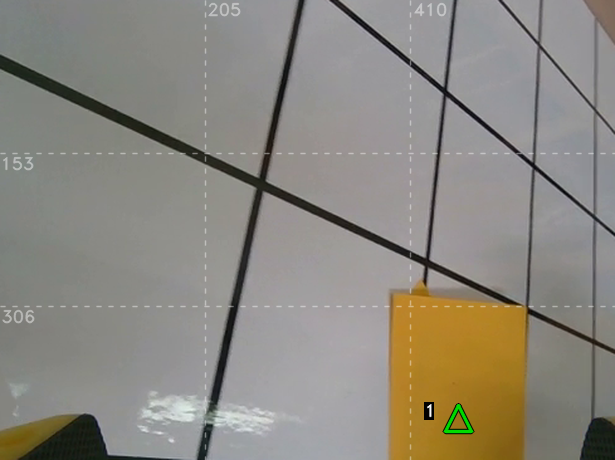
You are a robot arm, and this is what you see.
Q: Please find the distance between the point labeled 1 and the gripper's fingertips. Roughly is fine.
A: 17 centimetres
